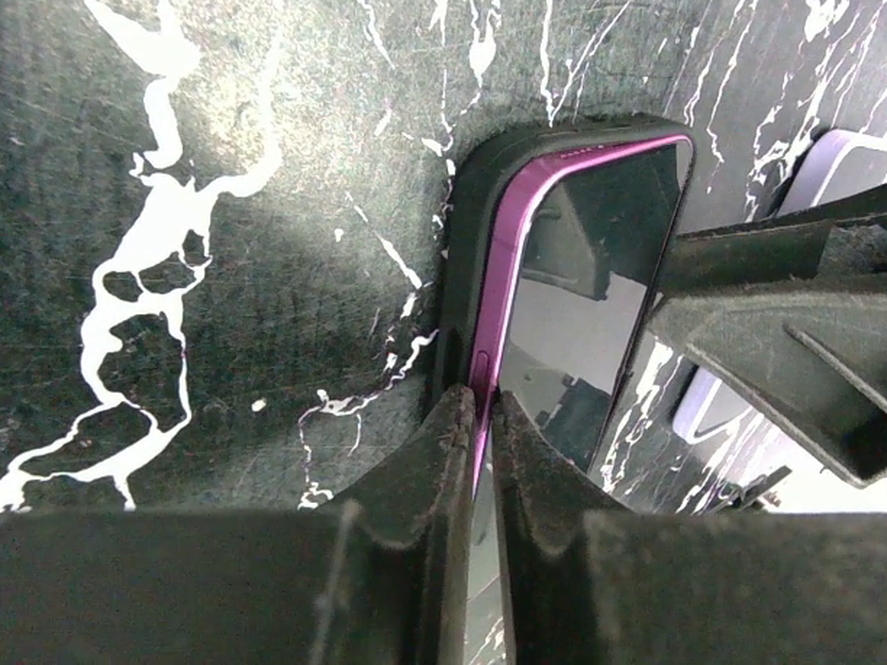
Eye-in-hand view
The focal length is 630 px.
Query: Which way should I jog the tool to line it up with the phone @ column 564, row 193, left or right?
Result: Right, judging by the image.
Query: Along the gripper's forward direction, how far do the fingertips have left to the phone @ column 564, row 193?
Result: That'd be 19 mm.
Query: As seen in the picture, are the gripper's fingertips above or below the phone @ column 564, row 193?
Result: The gripper's fingertips appear below the phone @ column 564, row 193 in the picture.
